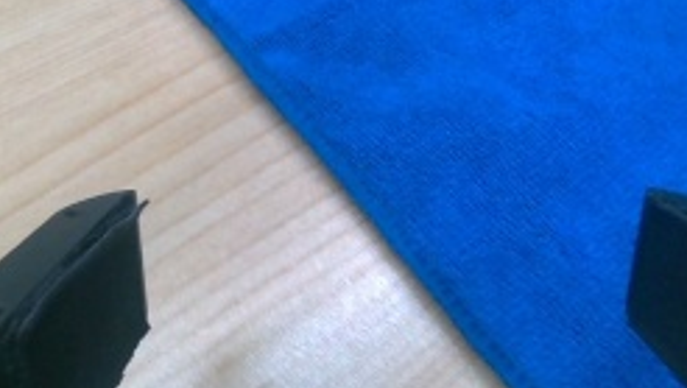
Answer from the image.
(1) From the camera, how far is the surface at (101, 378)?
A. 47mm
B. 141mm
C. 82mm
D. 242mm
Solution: C
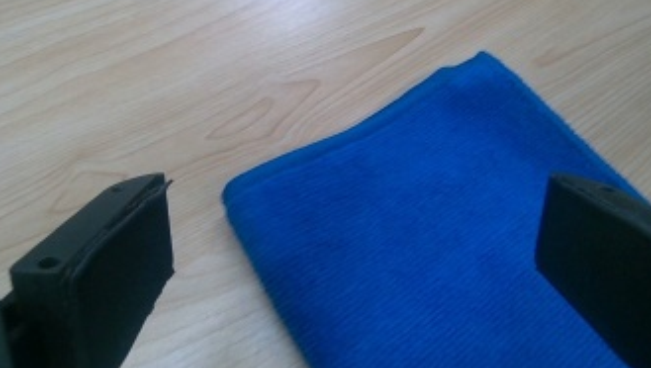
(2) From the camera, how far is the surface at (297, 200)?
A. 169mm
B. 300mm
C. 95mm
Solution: A
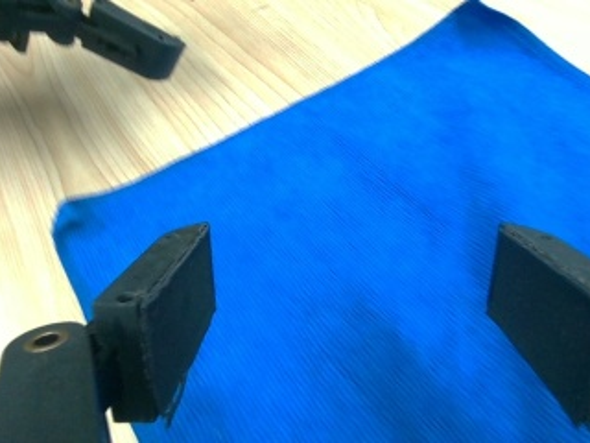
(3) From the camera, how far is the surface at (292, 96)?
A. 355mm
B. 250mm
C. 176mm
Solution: B
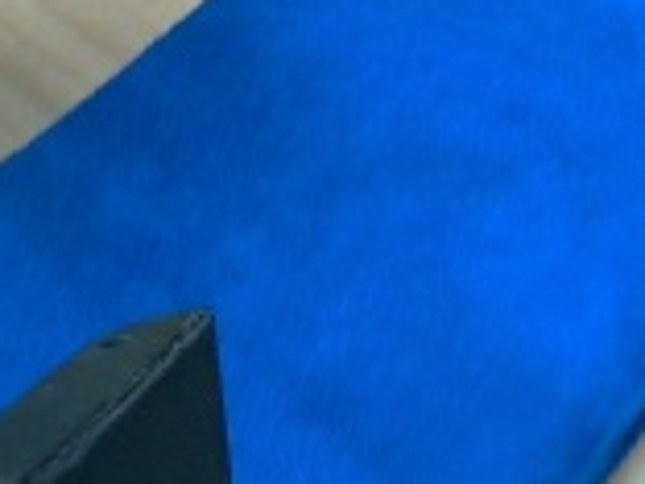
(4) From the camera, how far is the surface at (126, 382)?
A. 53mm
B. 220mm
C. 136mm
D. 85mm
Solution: D
